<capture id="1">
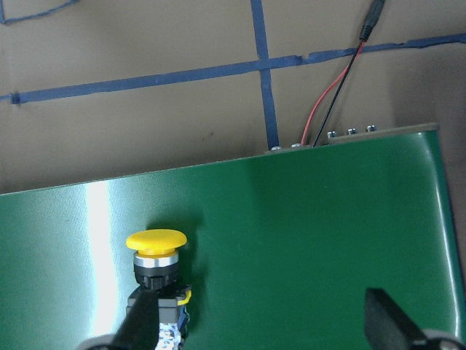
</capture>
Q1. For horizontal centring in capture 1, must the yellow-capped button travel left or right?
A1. Right

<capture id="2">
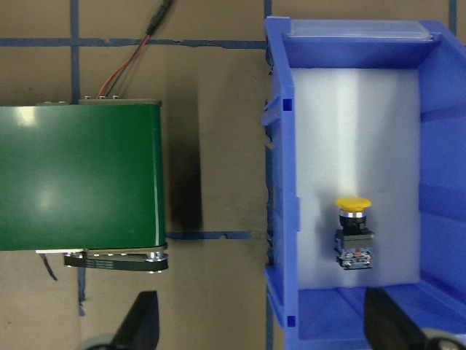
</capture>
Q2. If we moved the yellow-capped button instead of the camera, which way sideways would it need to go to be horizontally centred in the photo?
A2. Left

